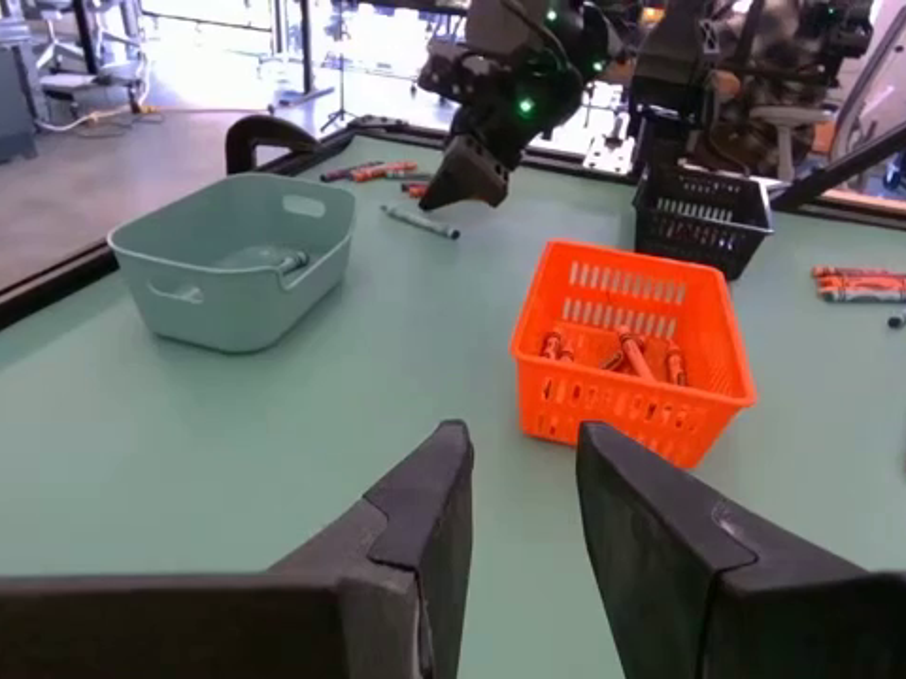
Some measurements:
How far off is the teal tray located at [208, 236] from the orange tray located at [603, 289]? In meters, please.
Close to 0.283 m.

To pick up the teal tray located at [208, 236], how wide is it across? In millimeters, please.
Something like 163 mm.

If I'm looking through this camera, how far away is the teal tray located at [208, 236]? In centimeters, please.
Approximately 43.9 cm.

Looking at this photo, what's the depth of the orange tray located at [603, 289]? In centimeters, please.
Depth: 41.7 cm.

